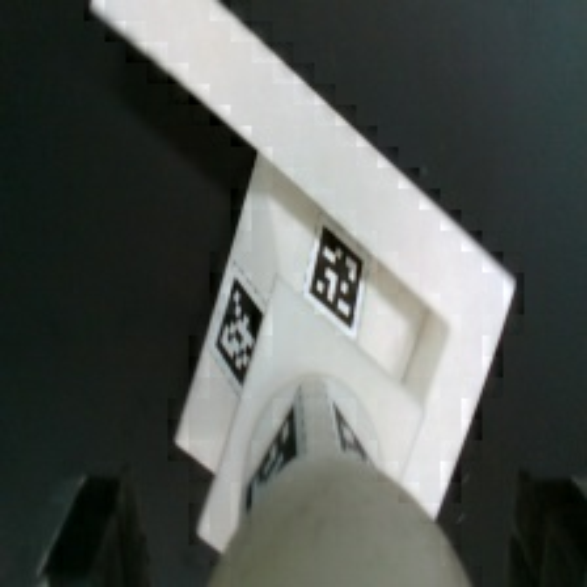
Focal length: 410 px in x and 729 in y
From where the camera sits, does the spot at pixel (297,286) lie nearer than the spot at pixel (32,470)?
A: No B: Yes
B
How far into the scene is the spot at pixel (276,87), counting from the camera?
A: 150 millimeters B: 86 millimeters
A
Farther one, the spot at pixel (313,268) or the spot at pixel (281,520)?
A: the spot at pixel (313,268) B: the spot at pixel (281,520)
A
Depth to the spot at pixel (323,48), please.
A: 180 millimeters B: 264 millimeters
A
If you stretched a string from the spot at pixel (323,48) straight to the spot at pixel (313,268), how long would it be?
A: 28 millimeters B: 55 millimeters
B
what is distance of the spot at pixel (520,150) to the camera
A: 190 millimeters B: 41 millimeters C: 88 millimeters
A
What's the distance between the spot at pixel (32,470) and the spot at pixel (520,150)?
A: 116 millimeters B: 241 millimeters C: 500 millimeters
B
